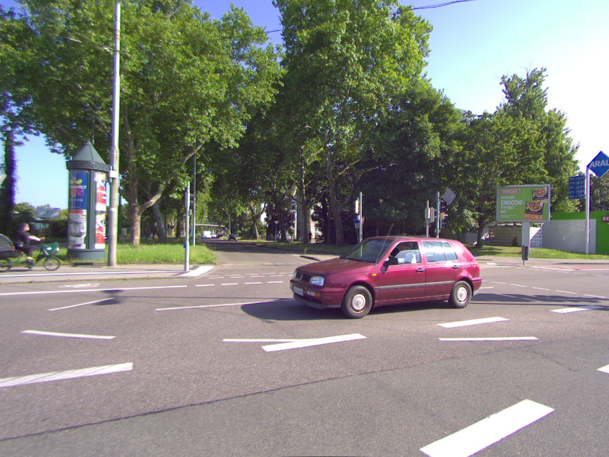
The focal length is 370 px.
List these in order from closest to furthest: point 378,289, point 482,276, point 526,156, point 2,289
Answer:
point 378,289, point 482,276, point 2,289, point 526,156

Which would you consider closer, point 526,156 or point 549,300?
point 549,300

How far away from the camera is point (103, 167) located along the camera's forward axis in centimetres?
1806

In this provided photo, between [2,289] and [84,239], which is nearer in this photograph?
[2,289]

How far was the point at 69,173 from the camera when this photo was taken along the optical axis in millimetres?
17413

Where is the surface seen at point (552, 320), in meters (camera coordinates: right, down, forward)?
(4.25, 1.51, 6.17)

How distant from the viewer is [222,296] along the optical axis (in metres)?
8.15

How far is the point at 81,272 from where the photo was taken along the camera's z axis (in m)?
13.3

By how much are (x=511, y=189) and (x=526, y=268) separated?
16.5m

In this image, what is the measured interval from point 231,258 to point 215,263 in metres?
3.26

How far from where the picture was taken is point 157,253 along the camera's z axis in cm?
1820

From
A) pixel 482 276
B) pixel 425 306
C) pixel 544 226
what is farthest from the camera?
pixel 544 226

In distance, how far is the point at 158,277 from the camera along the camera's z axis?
1198 cm

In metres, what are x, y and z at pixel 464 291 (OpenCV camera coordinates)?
(3.29, 1.23, 7.51)

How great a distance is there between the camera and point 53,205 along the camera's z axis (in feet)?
217

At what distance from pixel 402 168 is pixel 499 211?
868 centimetres

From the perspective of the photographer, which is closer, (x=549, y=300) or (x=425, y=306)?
(x=425, y=306)

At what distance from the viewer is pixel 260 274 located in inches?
498

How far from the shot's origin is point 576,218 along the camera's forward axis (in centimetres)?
3285

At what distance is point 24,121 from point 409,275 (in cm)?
2288

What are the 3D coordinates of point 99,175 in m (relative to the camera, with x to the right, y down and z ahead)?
(-9.44, -2.35, 17.95)

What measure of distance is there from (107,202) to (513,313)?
15.9 metres

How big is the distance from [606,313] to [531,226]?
31669 millimetres
